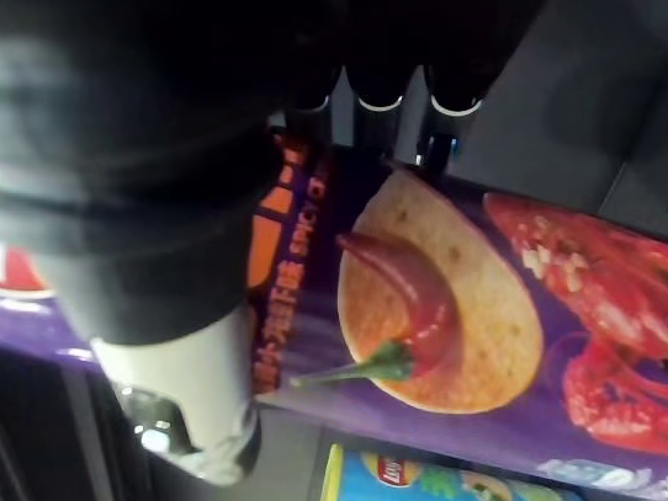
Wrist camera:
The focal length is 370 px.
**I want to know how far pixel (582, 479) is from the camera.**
approx. 0.096 m

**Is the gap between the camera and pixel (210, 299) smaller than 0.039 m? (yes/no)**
no

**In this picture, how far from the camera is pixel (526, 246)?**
approx. 0.093 m

